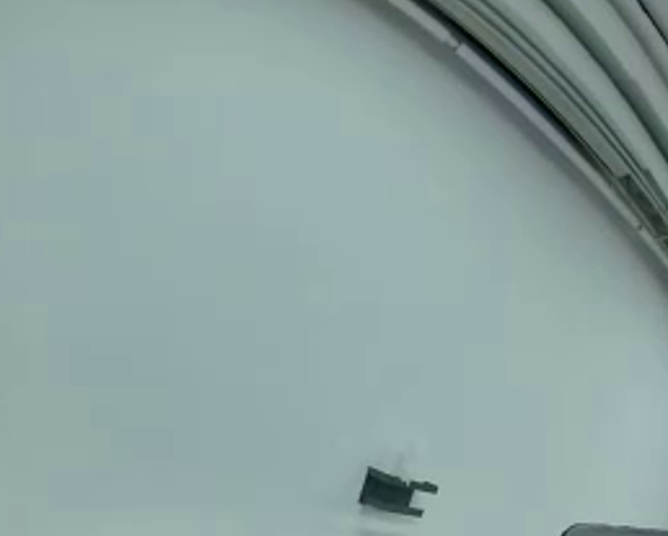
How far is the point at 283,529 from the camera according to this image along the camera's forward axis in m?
0.748

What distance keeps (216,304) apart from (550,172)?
4.745ft

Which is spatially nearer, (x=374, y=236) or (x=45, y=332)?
(x=45, y=332)

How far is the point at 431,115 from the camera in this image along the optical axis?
1242 millimetres

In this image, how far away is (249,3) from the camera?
100.7 centimetres

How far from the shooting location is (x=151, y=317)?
28.49 inches

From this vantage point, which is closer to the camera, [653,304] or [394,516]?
[394,516]

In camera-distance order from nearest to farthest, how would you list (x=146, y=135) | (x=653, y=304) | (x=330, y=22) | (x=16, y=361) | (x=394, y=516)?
1. (x=16, y=361)
2. (x=146, y=135)
3. (x=394, y=516)
4. (x=330, y=22)
5. (x=653, y=304)

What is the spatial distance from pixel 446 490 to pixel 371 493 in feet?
0.906

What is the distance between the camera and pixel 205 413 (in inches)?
28.79

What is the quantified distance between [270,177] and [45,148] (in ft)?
1.612

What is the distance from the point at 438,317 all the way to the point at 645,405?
164.3cm

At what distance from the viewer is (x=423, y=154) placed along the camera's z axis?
118.2 cm

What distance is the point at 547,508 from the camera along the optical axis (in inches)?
47.27

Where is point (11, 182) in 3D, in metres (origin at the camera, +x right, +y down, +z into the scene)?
(-0.626, -0.198, 0.643)

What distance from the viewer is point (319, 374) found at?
2.866 feet

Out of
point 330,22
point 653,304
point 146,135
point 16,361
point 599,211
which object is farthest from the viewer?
point 653,304

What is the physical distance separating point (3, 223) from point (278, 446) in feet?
2.410

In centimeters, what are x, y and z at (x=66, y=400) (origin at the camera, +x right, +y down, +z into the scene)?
(-50.5, 23.2, 60.9)

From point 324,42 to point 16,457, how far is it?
4.161ft

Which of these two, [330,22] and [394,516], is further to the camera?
[330,22]

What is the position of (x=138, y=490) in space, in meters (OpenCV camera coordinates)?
(-0.385, 0.427, 0.629)

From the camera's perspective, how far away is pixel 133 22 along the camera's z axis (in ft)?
2.747
